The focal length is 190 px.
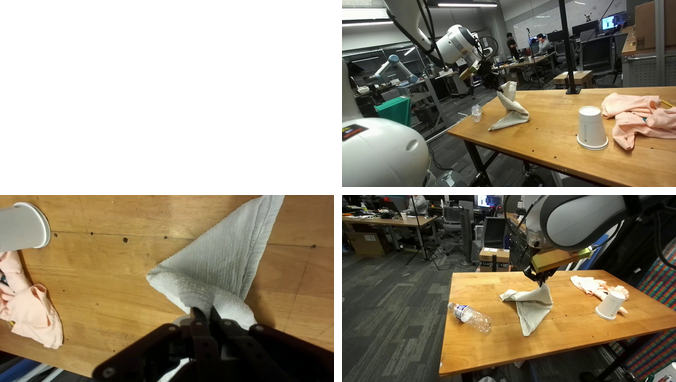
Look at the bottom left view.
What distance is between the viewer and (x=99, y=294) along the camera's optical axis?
42.7cm

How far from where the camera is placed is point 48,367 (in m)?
0.976

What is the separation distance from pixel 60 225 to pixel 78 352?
1.205ft

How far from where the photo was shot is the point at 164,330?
0.118m

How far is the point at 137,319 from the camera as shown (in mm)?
427

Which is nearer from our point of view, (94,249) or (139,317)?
(94,249)

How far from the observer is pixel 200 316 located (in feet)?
0.468

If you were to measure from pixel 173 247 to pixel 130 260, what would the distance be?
9.1 cm

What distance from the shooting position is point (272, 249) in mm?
281

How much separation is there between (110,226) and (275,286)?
29.6 centimetres

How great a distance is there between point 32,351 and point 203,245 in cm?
67.7

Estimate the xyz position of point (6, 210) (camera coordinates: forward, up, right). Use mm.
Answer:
(328, 136, -277)

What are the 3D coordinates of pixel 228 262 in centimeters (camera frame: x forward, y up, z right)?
(29.5, 4.2, 9.3)

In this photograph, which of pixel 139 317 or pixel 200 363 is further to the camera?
pixel 139 317

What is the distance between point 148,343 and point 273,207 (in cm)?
24.9

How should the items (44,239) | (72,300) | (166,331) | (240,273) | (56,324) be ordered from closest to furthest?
(166,331)
(240,273)
(44,239)
(72,300)
(56,324)

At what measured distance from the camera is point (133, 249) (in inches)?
13.76

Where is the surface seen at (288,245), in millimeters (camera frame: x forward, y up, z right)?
(272, 63, 171)

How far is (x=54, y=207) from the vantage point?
0.361 meters

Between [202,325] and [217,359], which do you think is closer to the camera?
[217,359]

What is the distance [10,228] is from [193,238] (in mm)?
311

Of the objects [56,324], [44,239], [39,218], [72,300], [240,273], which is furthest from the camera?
[56,324]

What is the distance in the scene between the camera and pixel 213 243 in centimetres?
28.8
